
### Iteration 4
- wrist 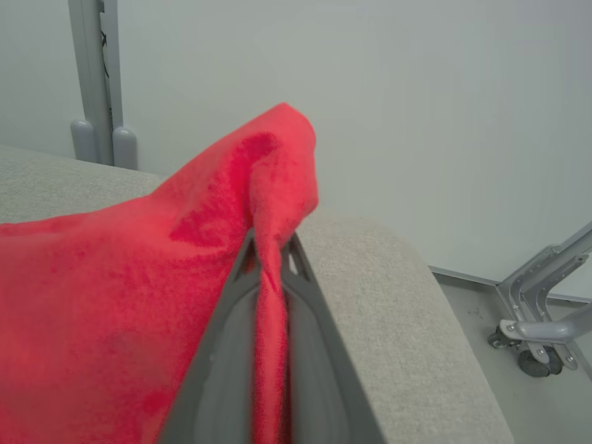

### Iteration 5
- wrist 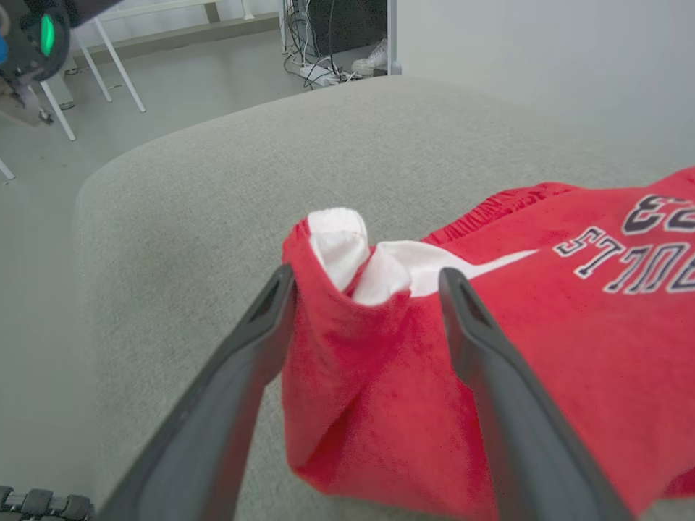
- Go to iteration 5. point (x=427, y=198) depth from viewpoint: 25.8 cm
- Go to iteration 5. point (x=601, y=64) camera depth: 53.1 cm
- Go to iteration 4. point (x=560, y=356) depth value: 71.0 cm
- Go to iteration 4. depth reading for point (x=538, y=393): 66.9 cm
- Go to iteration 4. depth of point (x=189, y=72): 44.3 cm
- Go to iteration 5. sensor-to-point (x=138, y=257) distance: 25.2 cm
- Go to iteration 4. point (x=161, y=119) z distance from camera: 49.1 cm
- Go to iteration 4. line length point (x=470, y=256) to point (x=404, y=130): 40.0 cm
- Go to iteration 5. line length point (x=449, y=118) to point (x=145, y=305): 33.7 cm
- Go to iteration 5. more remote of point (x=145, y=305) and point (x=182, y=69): point (x=182, y=69)
